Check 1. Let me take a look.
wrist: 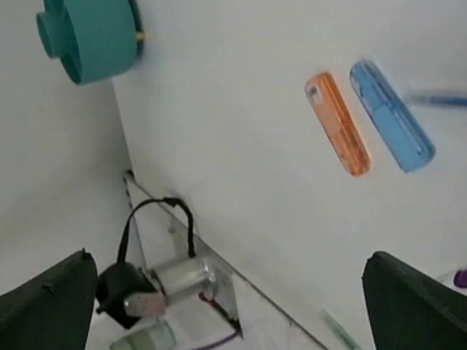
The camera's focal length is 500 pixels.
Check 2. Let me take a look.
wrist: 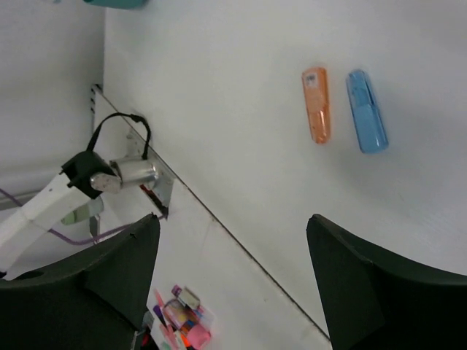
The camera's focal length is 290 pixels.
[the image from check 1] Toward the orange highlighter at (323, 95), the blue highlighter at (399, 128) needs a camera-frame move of 4.1 cm to the left, 3.3 cm up and 5.4 cm forward.
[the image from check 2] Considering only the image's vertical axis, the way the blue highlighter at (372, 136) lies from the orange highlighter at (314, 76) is down.
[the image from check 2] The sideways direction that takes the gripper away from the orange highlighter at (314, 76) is left.
